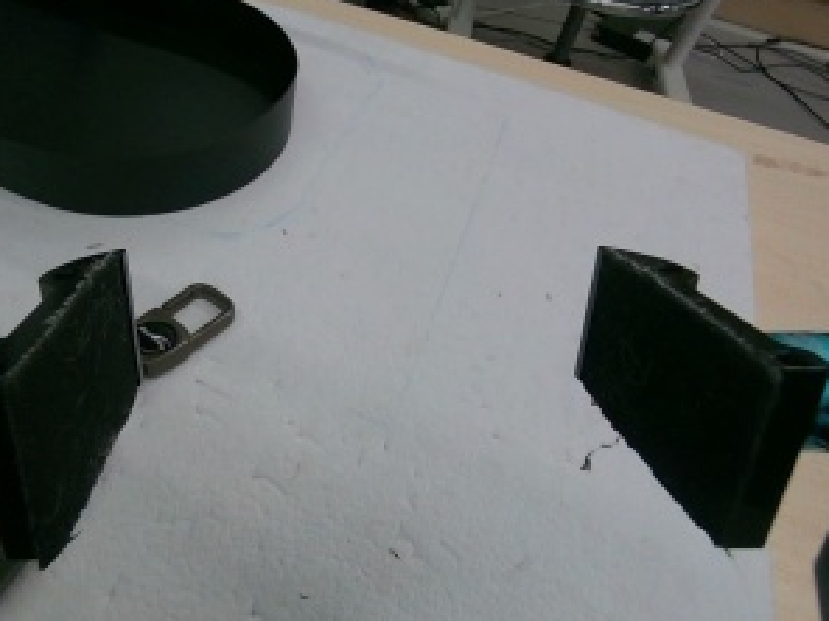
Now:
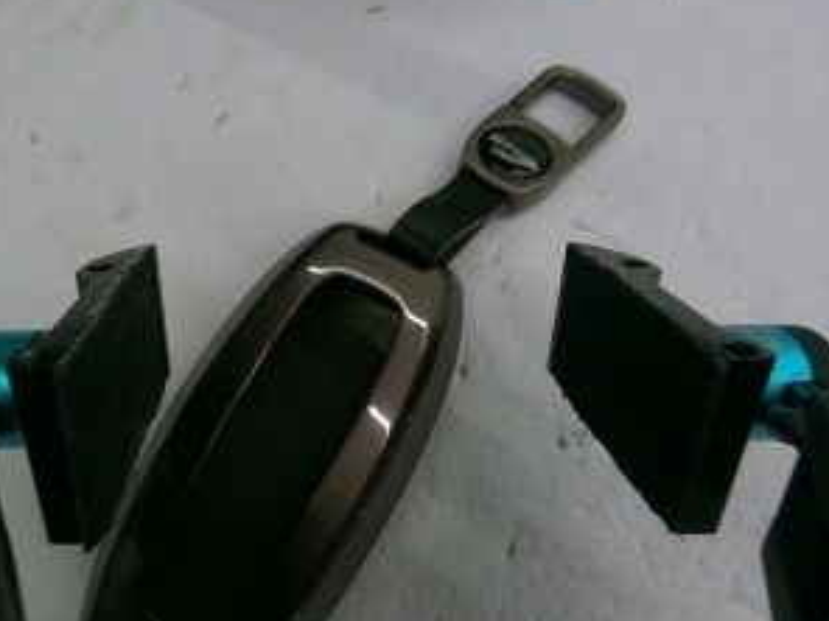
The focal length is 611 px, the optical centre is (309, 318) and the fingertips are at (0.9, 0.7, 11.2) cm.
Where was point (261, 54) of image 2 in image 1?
[9, 275]
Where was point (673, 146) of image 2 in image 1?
[269, 331]
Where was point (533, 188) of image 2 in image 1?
[159, 360]
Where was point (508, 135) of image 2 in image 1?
[152, 327]
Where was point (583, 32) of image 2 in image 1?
[229, 261]
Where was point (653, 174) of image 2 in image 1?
[254, 349]
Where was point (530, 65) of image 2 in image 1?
[187, 282]
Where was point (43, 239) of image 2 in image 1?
out of view
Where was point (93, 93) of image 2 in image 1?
out of view
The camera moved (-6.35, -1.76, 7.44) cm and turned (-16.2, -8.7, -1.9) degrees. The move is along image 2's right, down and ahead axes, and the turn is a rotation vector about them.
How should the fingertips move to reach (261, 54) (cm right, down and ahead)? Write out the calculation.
Same point in image 1: (9, 275)
Lens distortion: small
With the camera's turn undone = (9, 275) rotated by (16.2, 8.7, 1.9) degrees = (107, 92)
Shift in x = 107 − 261 = -154 px
Pixels from centre = 107 − 309 = -202 px
Depth = (focal length × move right − pixels from centre × move ahead) / shift = (611 × (-6.35) − (-202) × 7.44) / (-154) = (-3879.85 − (-1502.88)) / (-154) = -2376.97 / (-154) = 15.4 cm
Right of the camera = (x − centre x) × depth / focal length = (261 − 309) × 15.4 / 611 = -1.2 cm
Down from the camera = (y − centre y) × depth / focal length = (54 − 318) × 15.4 / 611 = -6.7 cm
Offset = (right, down, depth) − fingertips = (-1.2, -6.7, 15.4) − (0.9, 0.7, 11.2) = (-2.1, -7.4, 4.2) cm
Between the fingers? no
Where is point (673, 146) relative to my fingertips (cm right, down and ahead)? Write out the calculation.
Same point in image 1: (269, 331)
Lens distortion: small
With the camera's turn undone = (269, 331) rotated by (16.2, 8.7, 1.9) degrees = (365, 154)
Shift in x = 365 − 673 = -308 px
Pixels from centre = 365 − 309 = 56 px
Depth = (focal length × move right − pixels from centre × move ahead) / shift = (611 × (-6.35) − 56 × 7.44) / (-308) = (-3879.85 − 416.64) / (-308) = -4296.49 / (-308) = 13.9 cm
Right of the camera = (x − centre x) × depth / focal length = (673 − 309) × 13.9 / 611 = 8.3 cm
Down from the camera = (y − centre y) × depth / focal length = (146 − 318) × 13.9 / 611 = -3.9 cm
Offset = (right, down, depth) − fingertips = (8.3, -3.9, 13.9) − (0.9, 0.7, 11.2) = (7.4, -4.6, 2.7) cm
Between the fingers? no
